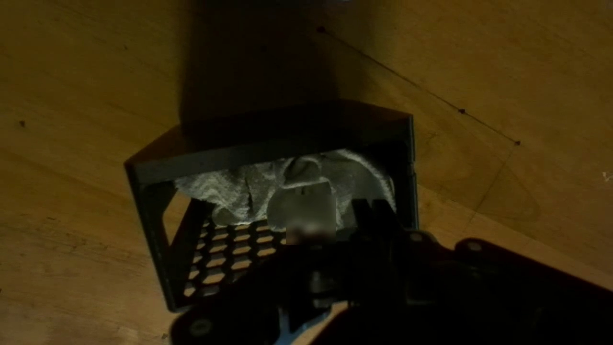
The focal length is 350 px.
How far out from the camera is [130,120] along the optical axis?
0.272 metres

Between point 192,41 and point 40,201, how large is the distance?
17.4 centimetres

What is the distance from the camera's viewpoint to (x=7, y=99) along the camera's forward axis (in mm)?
255

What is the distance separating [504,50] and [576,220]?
202 millimetres

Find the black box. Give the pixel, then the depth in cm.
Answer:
(297,132), 16.4 cm

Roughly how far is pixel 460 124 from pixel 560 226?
6.59 inches

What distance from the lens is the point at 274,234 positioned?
23.0cm

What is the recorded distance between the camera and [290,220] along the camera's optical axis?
8.78 inches

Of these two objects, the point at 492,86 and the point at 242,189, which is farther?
the point at 492,86

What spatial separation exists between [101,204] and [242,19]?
18.6cm

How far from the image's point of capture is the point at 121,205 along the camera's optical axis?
0.289 meters

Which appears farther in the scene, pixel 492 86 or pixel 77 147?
pixel 492 86

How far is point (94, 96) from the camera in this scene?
0.865ft

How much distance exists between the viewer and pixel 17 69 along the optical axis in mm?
251

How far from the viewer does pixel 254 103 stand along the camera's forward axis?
0.283 metres

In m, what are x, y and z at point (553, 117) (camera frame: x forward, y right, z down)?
(0.330, 0.231, -0.054)

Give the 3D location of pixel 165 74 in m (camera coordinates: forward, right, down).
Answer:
(0.267, -0.108, -0.076)

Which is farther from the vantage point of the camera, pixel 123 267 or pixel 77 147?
pixel 123 267
